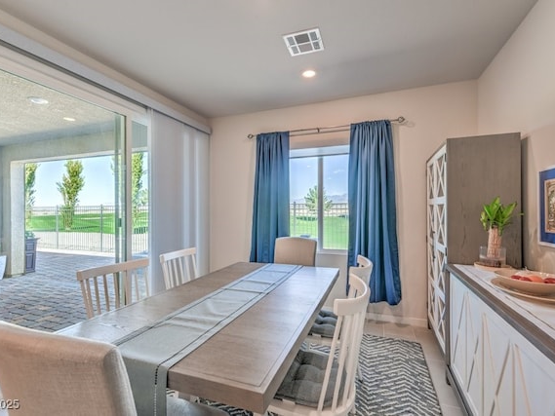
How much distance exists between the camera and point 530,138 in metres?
1.84

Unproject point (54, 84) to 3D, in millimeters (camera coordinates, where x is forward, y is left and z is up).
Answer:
(2098, 1695, 939)

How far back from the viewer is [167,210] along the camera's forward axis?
3.19 meters

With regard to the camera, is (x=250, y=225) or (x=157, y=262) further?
(x=250, y=225)

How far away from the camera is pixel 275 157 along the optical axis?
3.49 metres

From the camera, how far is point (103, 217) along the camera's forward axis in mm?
2647

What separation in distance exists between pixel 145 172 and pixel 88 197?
0.64 meters

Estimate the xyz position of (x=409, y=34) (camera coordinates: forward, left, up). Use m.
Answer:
(2.07, -0.98, 1.29)

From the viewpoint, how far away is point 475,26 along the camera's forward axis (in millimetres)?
1991

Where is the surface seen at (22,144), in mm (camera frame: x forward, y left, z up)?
(2053, 1893, 471)

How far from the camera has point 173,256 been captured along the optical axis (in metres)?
2.20

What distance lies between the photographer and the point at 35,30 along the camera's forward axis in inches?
76.7

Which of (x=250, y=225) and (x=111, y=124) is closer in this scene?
(x=111, y=124)

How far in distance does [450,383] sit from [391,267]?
47.3 inches

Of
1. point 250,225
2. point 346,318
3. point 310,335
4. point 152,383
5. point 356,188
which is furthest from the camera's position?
point 250,225

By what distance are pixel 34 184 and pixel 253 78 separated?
6.78 feet

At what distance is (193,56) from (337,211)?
2.30 m

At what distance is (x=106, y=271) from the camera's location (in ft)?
5.41

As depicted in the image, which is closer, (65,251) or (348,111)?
(65,251)

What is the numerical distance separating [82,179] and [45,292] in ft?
3.18

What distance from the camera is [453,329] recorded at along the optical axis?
1.86 meters

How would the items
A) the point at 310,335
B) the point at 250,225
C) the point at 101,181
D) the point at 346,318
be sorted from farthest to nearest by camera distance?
the point at 250,225, the point at 101,181, the point at 310,335, the point at 346,318

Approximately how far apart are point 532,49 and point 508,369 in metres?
1.96
